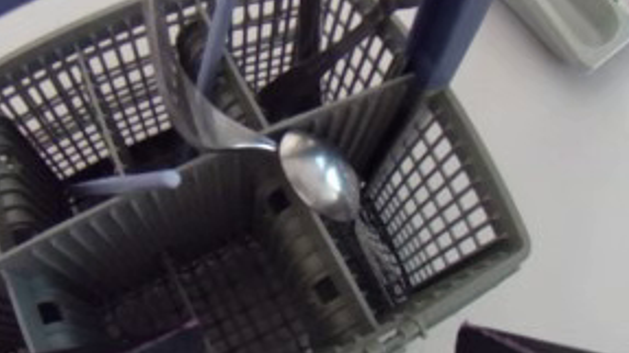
What's the range from the camera to the basket spoon at column 318, row 176? A rough figure will do.
Answer: 0.16m
Estimate the camera's range to the spot at column 500, row 93. A rough figure will do.
Answer: 0.32m
Which sits in front relative to the camera, the spot at column 82, row 38 or the spot at column 29, row 266?
Answer: The spot at column 29, row 266
Determine the additional camera distance of the spot at column 231, row 205 over the spot at column 391, row 325. A rough figure will do.
Answer: 0.05m
Depth comparison between the spot at column 559, row 132 and the spot at column 106, row 264: which is farther?
Answer: The spot at column 559, row 132
How far off is the basket spoon at column 318, row 176 from the spot at column 391, row 325? A rough figure will do.
Answer: 0.05m
